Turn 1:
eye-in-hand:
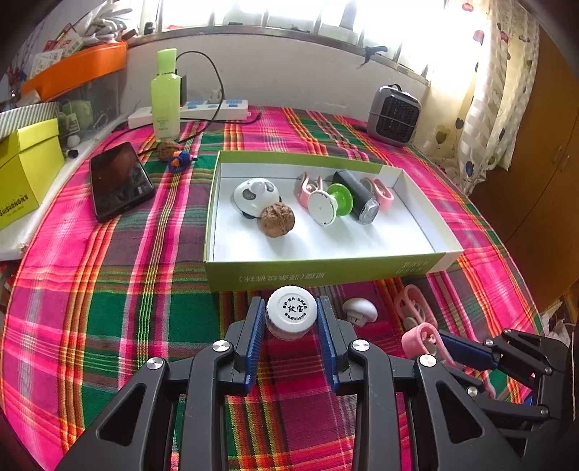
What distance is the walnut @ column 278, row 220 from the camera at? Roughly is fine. around 180 millimetres
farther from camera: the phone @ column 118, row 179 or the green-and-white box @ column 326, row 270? the phone
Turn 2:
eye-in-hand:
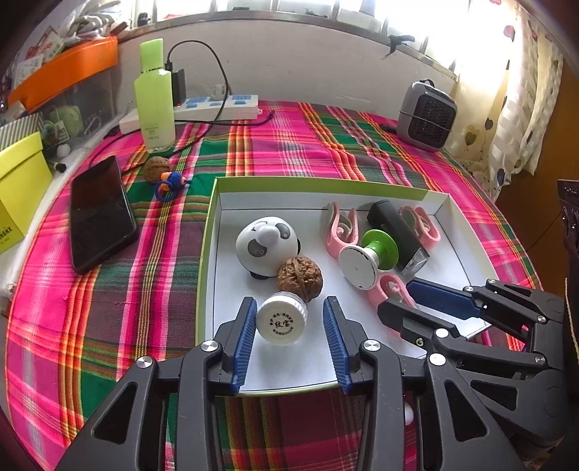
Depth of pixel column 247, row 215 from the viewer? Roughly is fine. around 184 millimetres
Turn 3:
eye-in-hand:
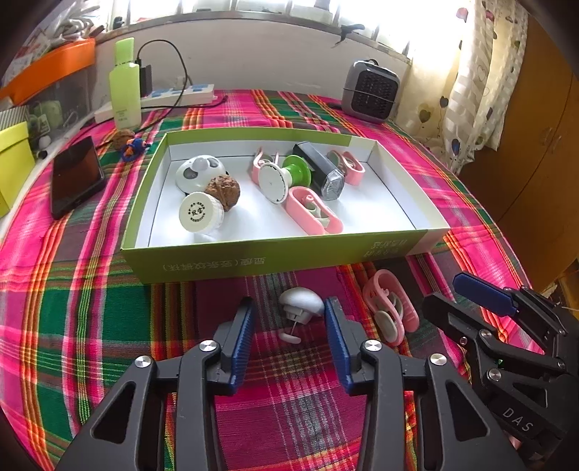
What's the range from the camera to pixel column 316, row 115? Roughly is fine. around 354 millimetres
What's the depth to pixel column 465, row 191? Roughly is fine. around 311 millimetres
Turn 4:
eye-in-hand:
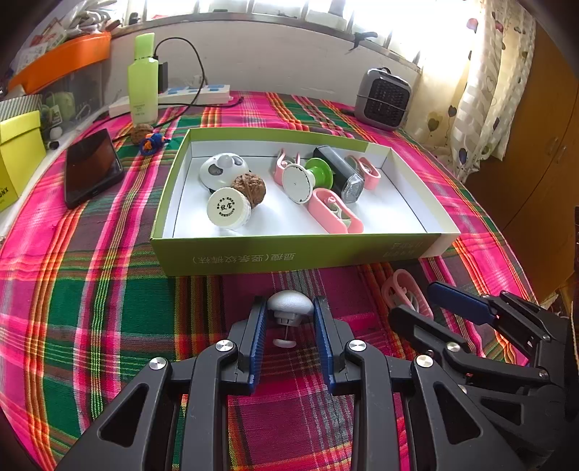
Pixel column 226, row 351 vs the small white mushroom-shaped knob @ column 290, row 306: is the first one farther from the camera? no
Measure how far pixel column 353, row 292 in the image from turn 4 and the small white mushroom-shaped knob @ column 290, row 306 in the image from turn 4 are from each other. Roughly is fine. around 58 millimetres
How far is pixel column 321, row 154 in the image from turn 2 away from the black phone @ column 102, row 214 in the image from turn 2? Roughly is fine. around 255 millimetres
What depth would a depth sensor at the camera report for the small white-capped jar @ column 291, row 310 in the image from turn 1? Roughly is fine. around 110 millimetres
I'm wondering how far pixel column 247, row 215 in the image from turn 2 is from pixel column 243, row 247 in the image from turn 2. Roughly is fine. around 50 millimetres
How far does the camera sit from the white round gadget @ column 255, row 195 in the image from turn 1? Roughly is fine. around 196 millimetres
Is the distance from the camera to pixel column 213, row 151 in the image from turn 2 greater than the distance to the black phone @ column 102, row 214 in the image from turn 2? yes
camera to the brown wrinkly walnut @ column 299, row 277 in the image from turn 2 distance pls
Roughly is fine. around 129 millimetres
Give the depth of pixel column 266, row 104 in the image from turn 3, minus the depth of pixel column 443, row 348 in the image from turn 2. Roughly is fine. 281 millimetres
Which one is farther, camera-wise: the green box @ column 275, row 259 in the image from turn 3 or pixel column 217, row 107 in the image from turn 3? pixel column 217, row 107 in the image from turn 3
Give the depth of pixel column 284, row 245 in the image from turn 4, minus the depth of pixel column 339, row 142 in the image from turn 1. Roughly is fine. -244 millimetres
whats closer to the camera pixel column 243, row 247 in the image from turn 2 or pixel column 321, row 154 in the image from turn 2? pixel column 243, row 247 in the image from turn 2
